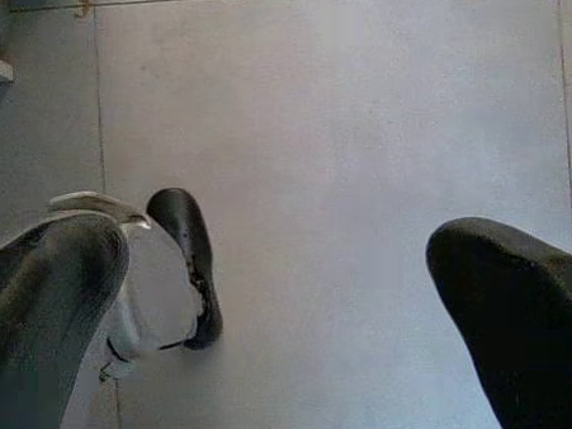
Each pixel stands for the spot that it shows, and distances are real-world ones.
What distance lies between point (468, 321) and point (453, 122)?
0.595 meters

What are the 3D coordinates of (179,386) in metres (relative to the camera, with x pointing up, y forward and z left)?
(-0.218, 0.651, 0.137)

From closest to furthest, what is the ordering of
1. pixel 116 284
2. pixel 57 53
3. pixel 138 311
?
pixel 116 284, pixel 138 311, pixel 57 53

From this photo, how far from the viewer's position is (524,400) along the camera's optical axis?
0.083 metres

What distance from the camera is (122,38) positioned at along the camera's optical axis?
0.611m

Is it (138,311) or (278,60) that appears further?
(278,60)

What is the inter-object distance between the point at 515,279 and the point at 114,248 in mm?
73

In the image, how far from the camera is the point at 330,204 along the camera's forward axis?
646mm

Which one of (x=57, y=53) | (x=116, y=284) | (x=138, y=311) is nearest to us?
(x=116, y=284)

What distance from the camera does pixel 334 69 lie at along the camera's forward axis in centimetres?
63.4

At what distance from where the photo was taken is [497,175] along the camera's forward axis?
66.1 centimetres

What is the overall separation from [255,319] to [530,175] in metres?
0.388

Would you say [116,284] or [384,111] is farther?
[384,111]

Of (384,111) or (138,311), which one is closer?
(138,311)

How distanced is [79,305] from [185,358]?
0.594 metres

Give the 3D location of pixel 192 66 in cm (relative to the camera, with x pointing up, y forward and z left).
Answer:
(18.4, 62.1, 11.8)

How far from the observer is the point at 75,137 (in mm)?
615

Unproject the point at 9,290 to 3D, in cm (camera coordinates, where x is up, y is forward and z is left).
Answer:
(-1.0, 6.6, 3.7)

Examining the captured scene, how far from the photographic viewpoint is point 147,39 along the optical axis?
61.4cm

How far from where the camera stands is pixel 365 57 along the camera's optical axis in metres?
0.636

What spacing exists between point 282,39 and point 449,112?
22.7cm

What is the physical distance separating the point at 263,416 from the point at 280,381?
0.051m

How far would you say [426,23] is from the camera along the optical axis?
0.639 m
